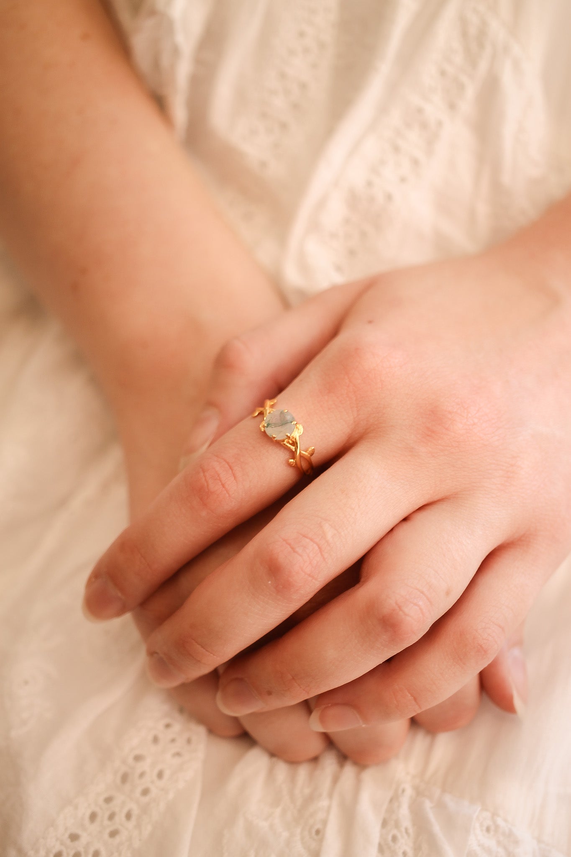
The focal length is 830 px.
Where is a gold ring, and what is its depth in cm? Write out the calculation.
Position in the image: (286, 434)
Endpoints: (264, 402), (312, 471)
Size in the image = sqrt((312 - 264)^2 + (471 - 402)^2) = 84 px
Actual size ≈ 1.9 cm
Depth = focal length * actual size / size in the image = 830 * 1.9 / 84 = 18.8 cm
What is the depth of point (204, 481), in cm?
18.2
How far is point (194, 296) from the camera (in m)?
0.235
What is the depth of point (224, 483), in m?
0.182
